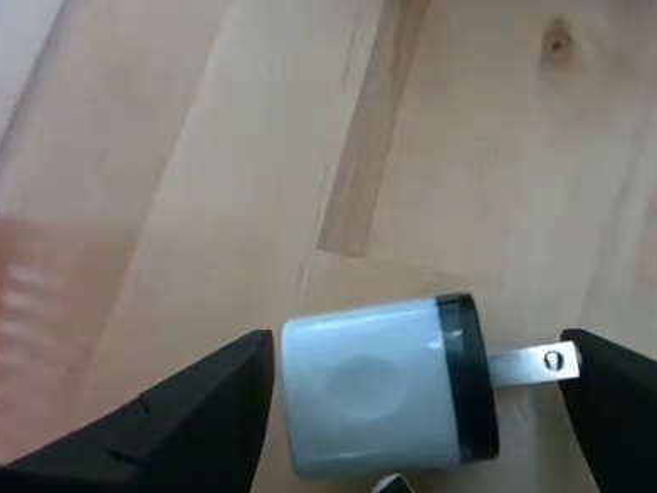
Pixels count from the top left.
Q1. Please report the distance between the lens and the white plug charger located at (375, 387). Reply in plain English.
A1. Somewhere near 8.8 centimeters.

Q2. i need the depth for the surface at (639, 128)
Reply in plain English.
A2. Around 12.6 centimeters.

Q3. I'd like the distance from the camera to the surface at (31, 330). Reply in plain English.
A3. Roughly 13.3 centimeters from the viewpoint.

